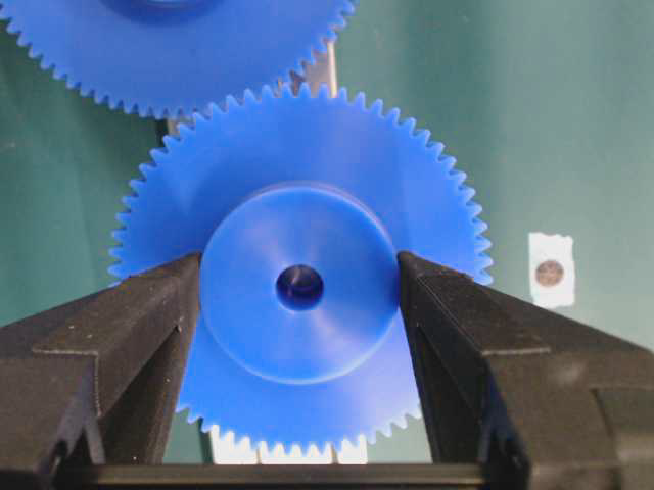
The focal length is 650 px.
what is distance of the small gear @ (306, 174) to the camera
The camera sees the small gear @ (306, 174) at a depth of 164 millimetres.
Which is farther from the spot the photo was taken from, point (37, 35) or point (379, 335)?
Between point (37, 35) and point (379, 335), the object deeper in the scene is point (37, 35).
Need depth of point (378, 125) from the camera.
The camera's distance to point (378, 125) comes out to 162 millimetres.
In this picture, how far from the camera is point (426, 323)?
Point (426, 323) sits 132 millimetres from the camera.
